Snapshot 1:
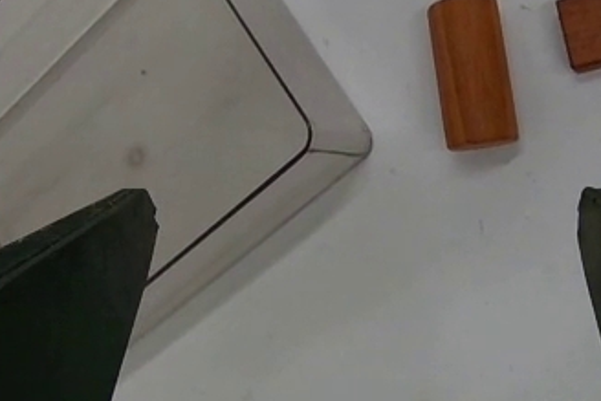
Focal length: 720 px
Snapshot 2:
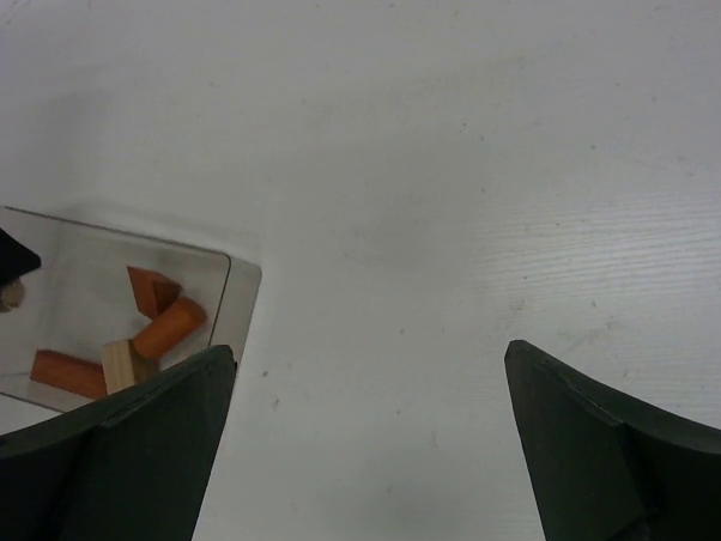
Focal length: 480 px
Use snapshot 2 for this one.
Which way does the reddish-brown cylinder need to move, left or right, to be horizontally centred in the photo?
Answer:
Right.
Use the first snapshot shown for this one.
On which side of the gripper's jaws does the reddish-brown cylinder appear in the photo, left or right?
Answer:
Right.
